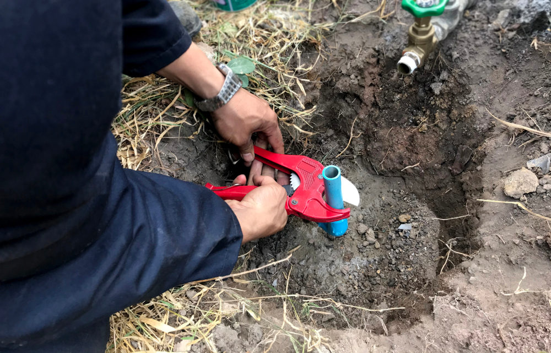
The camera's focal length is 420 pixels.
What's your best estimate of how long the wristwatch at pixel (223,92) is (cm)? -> Approximately 6.4 cm.
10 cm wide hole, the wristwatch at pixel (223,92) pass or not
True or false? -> True.
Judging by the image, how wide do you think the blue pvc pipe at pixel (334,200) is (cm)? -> Approximately 2.0 cm.
